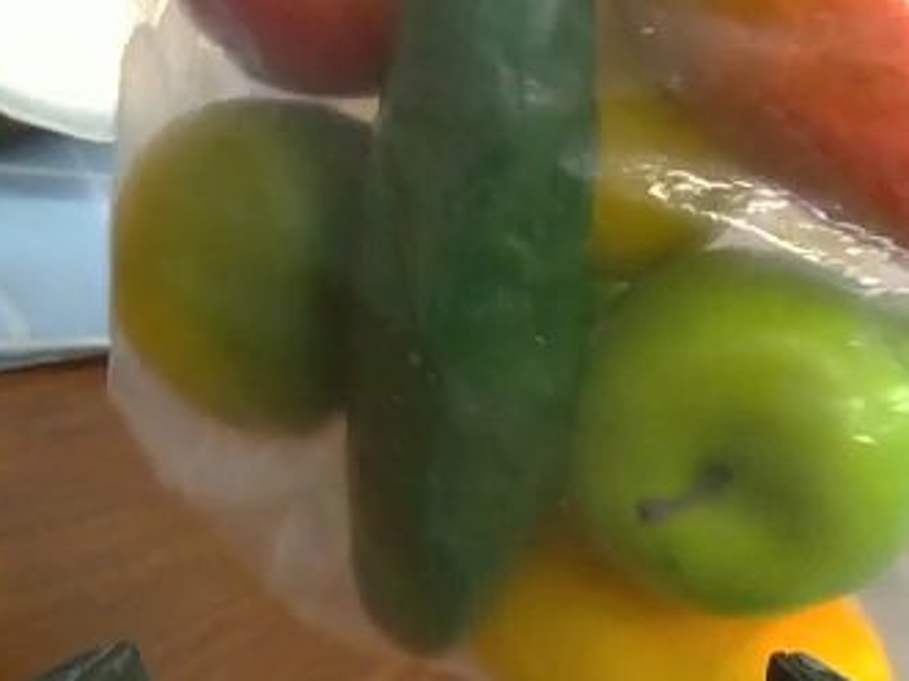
How far must the arm move sideways so the gripper is aligned with the bag at (671, 289) in centimetres? Number only. Use signs: + is right.
3.8
how far in front of the tool tip is the bag at (671, 289), along the approach
Give it in centimetres. Number only.
7.6
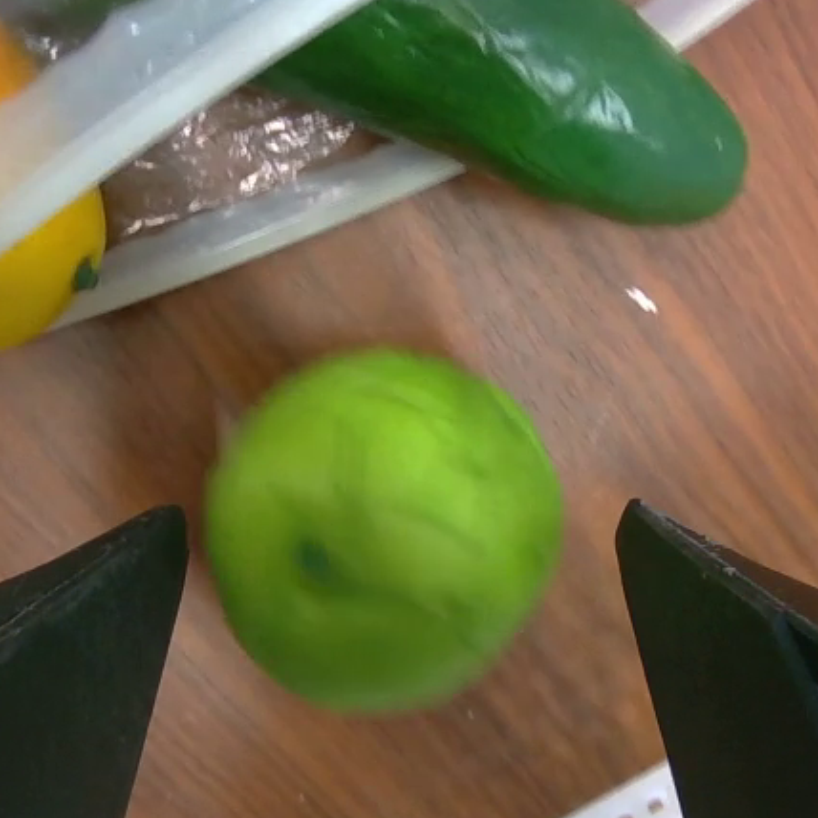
How far must the arm move sideways so the gripper is aligned with the dark cucumber at (513, 65) in centimetres? Number only. Count right as positive.
1.9
how far in front of the tool tip is the dark cucumber at (513, 65), along the approach
Give it in centimetres. Number only.
4.8
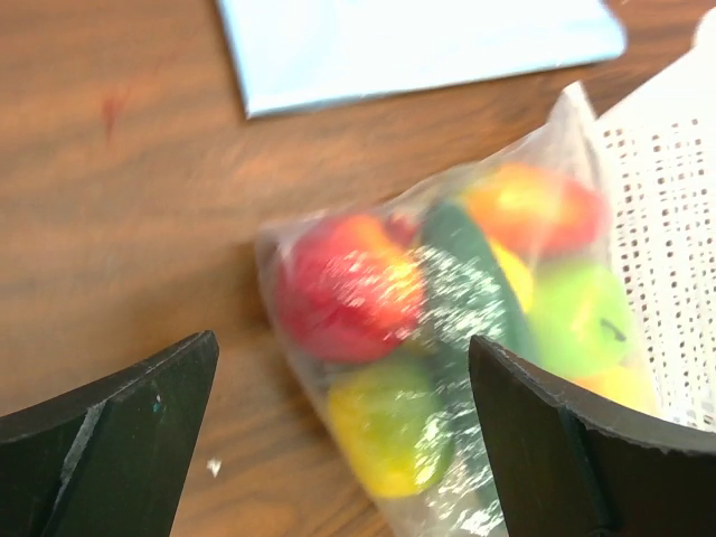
How far must the arm move sideways so the gripper is aligned with the bag at (490, 251) in centimetres? Number only. Count right as positive.
6.8
how far in front of the tool tip is the bag at (490, 251), along the approach
Give it in centimetres. Number only.
6.5
